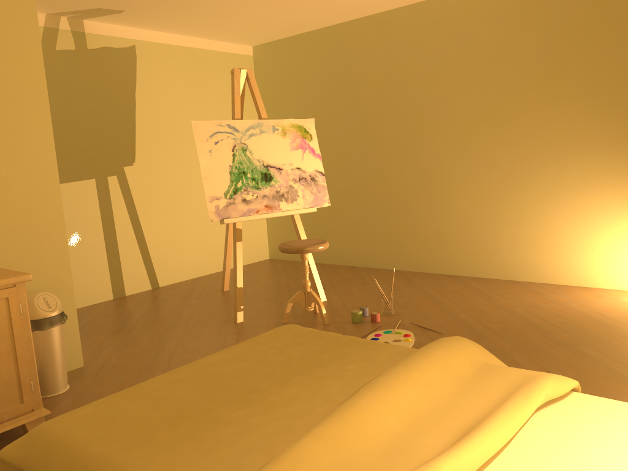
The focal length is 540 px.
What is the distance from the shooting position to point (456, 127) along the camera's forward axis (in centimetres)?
467

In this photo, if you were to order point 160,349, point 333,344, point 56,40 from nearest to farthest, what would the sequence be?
point 333,344, point 160,349, point 56,40

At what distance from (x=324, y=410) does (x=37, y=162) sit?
229 centimetres

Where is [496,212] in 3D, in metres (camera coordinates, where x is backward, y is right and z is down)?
(-4.56, 1.53, -0.19)

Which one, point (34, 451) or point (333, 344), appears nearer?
point (34, 451)

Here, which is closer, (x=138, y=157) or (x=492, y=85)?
(x=492, y=85)

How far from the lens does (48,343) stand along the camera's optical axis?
276cm

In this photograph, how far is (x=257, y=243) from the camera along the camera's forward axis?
622 cm

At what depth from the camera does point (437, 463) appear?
1064 millimetres

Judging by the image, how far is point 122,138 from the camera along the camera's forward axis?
488 cm

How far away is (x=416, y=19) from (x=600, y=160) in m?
1.95

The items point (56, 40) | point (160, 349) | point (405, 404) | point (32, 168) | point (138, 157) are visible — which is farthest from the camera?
point (138, 157)

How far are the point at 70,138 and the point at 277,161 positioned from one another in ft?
5.90

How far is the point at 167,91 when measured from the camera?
5218 mm

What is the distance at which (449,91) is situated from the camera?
4.66 metres

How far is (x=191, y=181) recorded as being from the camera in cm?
547

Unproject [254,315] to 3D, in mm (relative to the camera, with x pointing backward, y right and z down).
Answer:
(-4027, -438, 593)

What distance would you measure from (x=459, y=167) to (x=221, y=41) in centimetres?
283

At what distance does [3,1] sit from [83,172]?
6.42 feet

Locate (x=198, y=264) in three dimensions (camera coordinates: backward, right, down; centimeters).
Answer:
(-557, -119, 29)

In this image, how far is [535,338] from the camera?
3146mm

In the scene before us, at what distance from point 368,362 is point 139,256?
146 inches

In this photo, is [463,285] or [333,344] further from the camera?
[463,285]
